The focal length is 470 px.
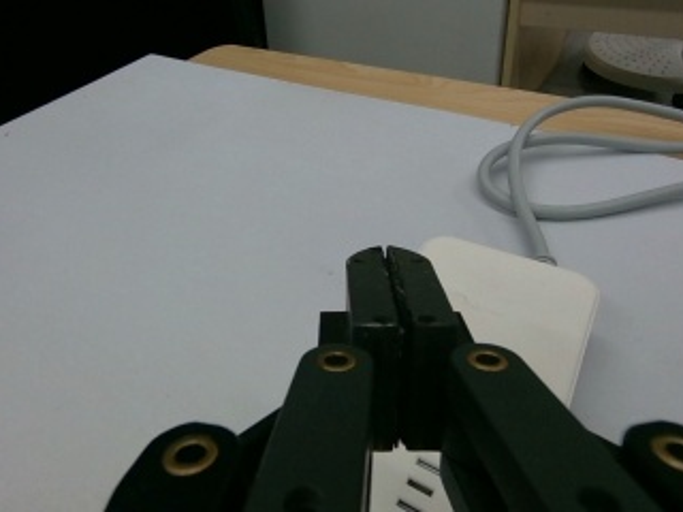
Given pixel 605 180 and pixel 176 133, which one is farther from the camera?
pixel 176 133

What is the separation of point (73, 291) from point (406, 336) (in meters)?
0.224

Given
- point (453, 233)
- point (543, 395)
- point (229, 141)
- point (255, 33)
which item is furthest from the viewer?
point (255, 33)

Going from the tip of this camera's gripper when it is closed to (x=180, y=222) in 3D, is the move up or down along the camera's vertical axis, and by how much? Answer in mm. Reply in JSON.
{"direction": "up", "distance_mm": 26}

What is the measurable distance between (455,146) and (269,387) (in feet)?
0.654

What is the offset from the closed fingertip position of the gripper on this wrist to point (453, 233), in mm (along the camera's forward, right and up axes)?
(130, 49, 18)

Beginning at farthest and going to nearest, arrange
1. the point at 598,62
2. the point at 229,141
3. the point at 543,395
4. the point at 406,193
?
1. the point at 598,62
2. the point at 229,141
3. the point at 406,193
4. the point at 543,395

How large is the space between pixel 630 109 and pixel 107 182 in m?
0.348

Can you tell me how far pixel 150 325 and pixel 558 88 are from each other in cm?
170.4

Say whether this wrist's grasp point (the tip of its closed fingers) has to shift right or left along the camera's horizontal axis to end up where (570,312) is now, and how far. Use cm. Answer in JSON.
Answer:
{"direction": "right", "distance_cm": 7.2}

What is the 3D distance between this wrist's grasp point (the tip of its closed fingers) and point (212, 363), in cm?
11.7

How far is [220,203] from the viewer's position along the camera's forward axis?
287 millimetres

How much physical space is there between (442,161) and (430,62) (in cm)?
123.1

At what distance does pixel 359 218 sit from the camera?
0.261m

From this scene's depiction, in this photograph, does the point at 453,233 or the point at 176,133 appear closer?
the point at 453,233

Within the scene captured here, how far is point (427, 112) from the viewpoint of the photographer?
341mm

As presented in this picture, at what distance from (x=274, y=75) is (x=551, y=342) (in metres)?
0.406

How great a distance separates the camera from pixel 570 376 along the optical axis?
0.147m

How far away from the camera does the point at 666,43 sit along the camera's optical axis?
1537mm

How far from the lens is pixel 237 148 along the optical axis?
33.7 centimetres

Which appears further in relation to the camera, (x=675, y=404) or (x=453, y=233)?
(x=453, y=233)

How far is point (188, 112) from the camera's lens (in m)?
0.391

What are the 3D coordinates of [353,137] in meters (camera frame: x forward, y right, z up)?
(0.327, 0.008, 0.083)

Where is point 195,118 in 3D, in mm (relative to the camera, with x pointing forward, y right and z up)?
(381, -120, 113)

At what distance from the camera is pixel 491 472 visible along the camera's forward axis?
0.190ft

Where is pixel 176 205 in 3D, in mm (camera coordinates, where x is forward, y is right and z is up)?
(292, -104, 32)

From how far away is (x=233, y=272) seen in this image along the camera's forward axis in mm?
241
